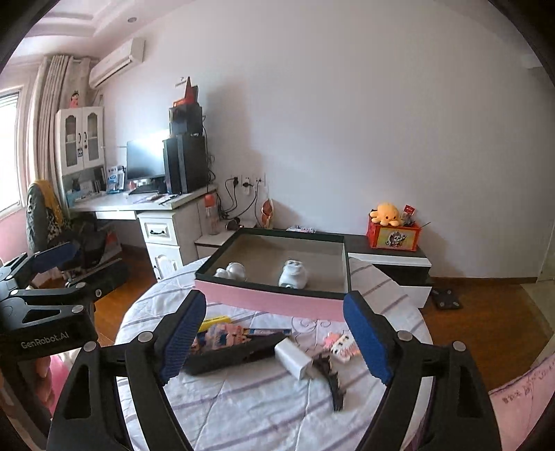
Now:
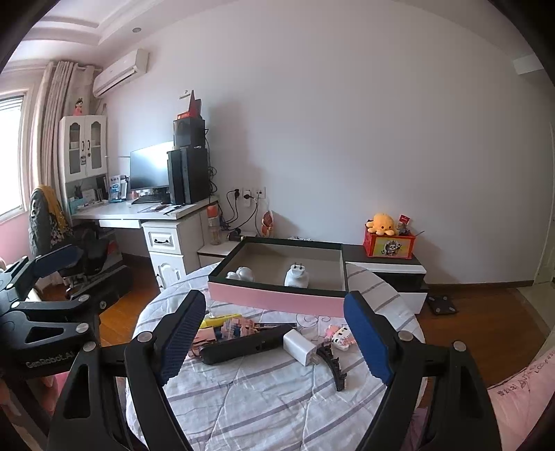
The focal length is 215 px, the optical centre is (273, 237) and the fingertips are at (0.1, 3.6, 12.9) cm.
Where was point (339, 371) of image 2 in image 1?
[337, 388]
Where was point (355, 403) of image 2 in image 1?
[354, 425]
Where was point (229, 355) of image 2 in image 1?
[214, 365]
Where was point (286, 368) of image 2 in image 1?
[277, 382]
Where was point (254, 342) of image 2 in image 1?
[241, 352]
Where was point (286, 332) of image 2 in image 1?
[278, 342]
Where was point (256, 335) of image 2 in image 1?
[244, 345]
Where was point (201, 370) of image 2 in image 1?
[183, 381]
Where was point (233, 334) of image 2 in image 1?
[219, 342]
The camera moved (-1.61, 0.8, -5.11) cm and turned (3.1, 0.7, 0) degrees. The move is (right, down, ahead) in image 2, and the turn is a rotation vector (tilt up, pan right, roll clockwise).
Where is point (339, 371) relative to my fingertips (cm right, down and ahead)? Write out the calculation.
Same point in image 1: (337, 388)
Lens distortion: too large to triangulate
Depth by eye ~ 24.7 cm
Right of the camera ~ 9.2 cm
Down from the camera ~ 18.7 cm
Offset = (right, down, depth) - fingertips = (9.2, 18.7, 24.7) - (0.1, 3.6, 12.9) = (9.1, 15.1, 11.8) cm
Would the fingertips close on that exact spot? no
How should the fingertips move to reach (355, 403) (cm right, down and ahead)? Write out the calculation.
Same point in image 1: (354, 425)
Lens distortion: too large to triangulate
Depth by eye ~ 19.8 cm
Right of the camera ~ 10.6 cm
Down from the camera ~ 21.2 cm
Offset = (right, down, depth) - fingertips = (10.6, 21.2, 19.8) - (0.1, 3.6, 12.9) = (10.5, 17.6, 6.9) cm
Would the fingertips close on that exact spot? no
